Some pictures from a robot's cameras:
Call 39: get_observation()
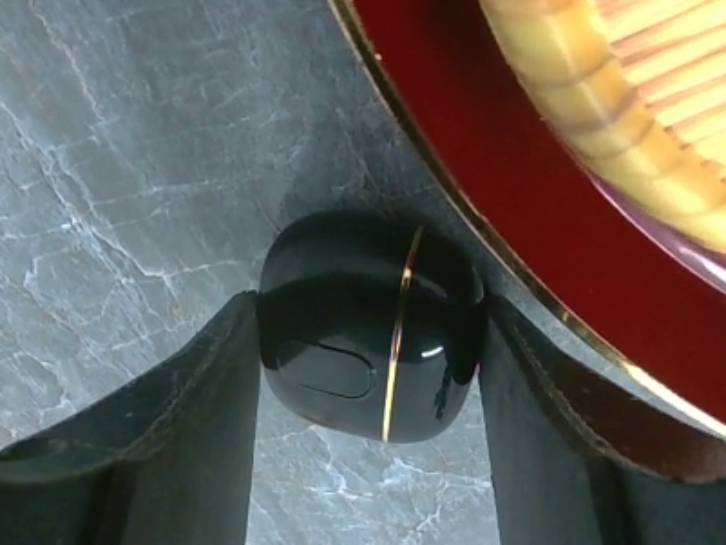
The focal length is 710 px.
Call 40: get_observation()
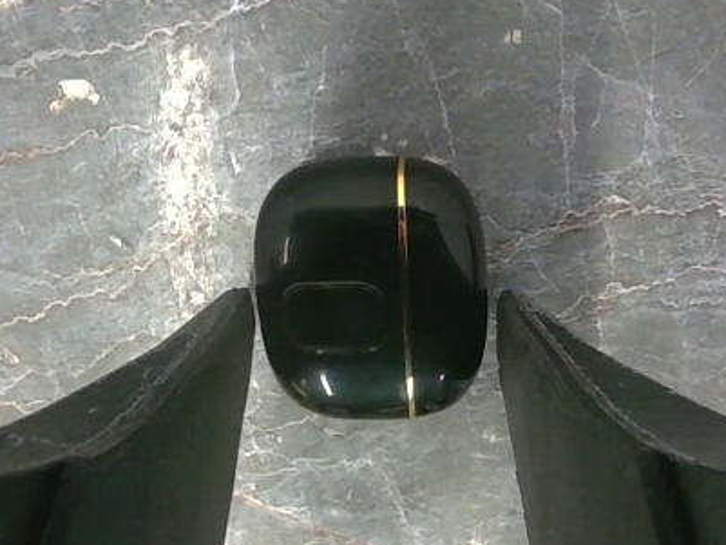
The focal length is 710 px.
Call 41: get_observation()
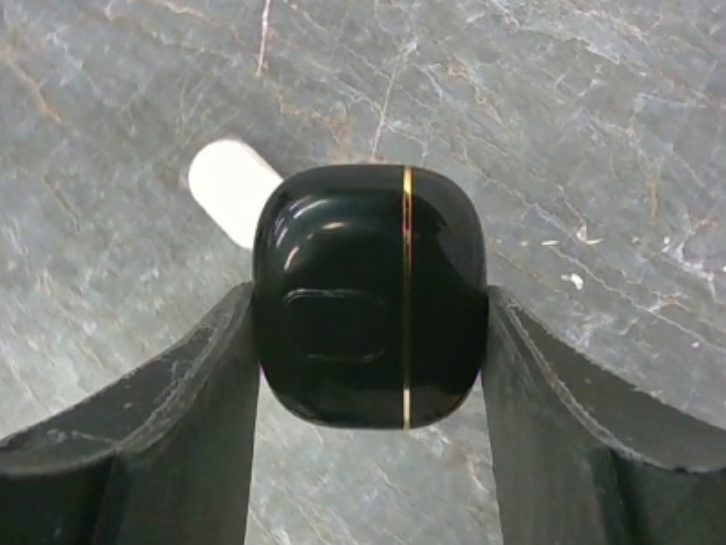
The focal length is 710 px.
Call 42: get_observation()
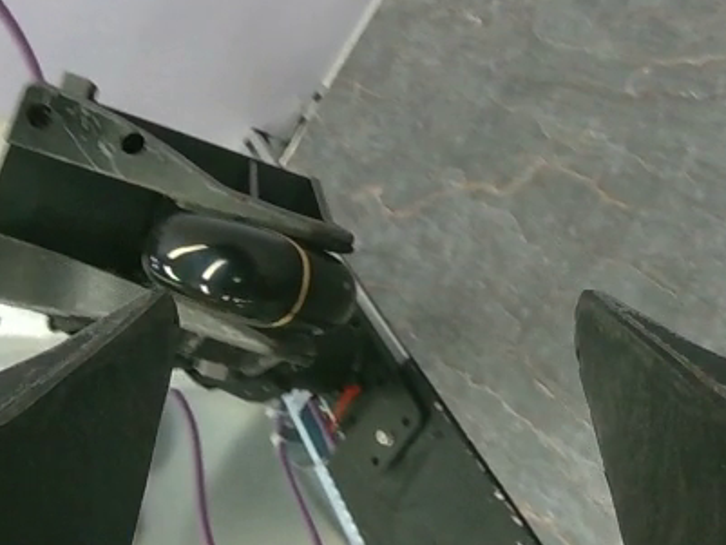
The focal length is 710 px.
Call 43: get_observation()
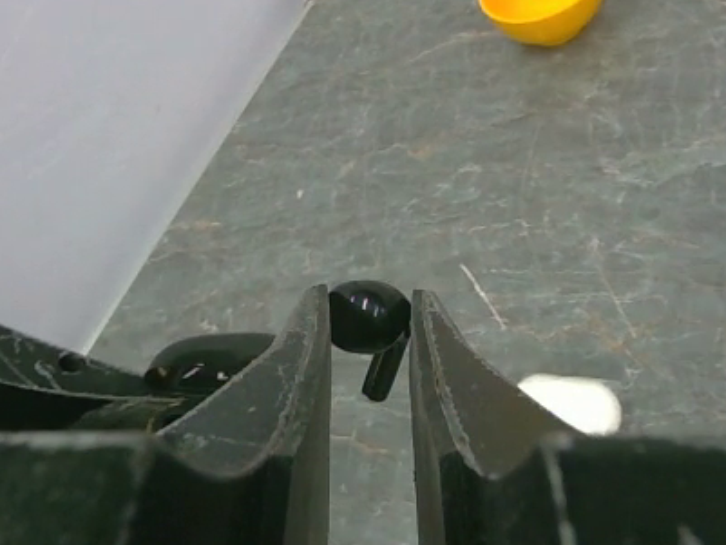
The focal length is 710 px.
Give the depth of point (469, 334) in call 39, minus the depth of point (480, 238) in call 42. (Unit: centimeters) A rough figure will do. -37
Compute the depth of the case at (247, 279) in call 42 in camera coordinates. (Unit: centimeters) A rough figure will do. 16
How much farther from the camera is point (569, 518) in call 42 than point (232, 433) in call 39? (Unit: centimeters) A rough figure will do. 30
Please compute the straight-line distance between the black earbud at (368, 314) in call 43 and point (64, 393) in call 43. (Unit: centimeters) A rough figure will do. 14
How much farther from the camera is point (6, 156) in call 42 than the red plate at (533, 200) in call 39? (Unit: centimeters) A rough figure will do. 12
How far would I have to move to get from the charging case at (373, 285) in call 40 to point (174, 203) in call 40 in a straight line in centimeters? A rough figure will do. 5
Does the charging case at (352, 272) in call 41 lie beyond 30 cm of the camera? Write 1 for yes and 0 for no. 0
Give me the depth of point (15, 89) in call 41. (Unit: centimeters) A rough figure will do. 42
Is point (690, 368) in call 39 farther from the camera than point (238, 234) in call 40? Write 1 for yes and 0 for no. 0
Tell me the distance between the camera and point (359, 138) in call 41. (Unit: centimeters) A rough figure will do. 39
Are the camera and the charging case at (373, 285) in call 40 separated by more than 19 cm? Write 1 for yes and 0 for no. 0
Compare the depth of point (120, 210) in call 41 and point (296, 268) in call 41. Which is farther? point (120, 210) in call 41
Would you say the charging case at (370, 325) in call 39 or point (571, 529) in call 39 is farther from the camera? charging case at (370, 325) in call 39
